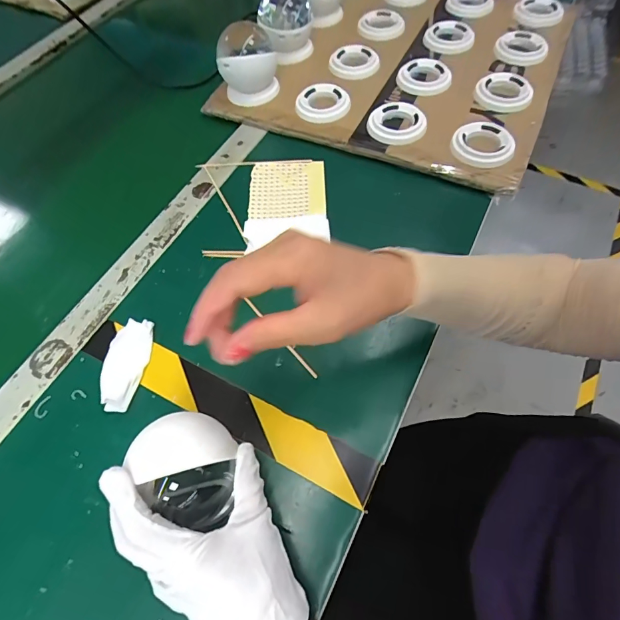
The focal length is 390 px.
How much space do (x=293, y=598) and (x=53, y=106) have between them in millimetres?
916

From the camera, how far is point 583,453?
36.4cm

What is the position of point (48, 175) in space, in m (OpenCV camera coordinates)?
(-0.585, -0.300, 0.877)

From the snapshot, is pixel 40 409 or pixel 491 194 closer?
pixel 40 409

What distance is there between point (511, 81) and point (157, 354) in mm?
579

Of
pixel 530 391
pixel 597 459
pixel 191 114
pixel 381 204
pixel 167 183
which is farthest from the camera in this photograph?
pixel 530 391

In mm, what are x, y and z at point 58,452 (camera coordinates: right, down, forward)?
(-213, 121, 333)

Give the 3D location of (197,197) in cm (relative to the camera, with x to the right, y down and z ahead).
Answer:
(-13.8, -13.8, 48.1)

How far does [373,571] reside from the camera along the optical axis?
45.0 cm

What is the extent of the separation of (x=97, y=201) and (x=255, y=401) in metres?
0.805

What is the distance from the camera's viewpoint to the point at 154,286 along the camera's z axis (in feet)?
1.360

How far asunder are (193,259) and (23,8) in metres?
0.844

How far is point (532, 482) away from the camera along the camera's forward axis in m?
0.365

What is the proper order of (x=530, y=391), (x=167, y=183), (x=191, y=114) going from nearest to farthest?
(x=191, y=114) < (x=167, y=183) < (x=530, y=391)

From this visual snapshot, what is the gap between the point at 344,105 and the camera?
1.728ft

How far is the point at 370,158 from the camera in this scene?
493 millimetres

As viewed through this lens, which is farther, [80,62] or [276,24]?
[80,62]

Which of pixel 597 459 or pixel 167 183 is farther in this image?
pixel 167 183

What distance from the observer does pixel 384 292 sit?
22.7 cm

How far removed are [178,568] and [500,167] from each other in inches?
19.54

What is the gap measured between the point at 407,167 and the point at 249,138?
0.216m

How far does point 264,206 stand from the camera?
1.534 ft

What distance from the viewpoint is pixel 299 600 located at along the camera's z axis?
0.245 meters
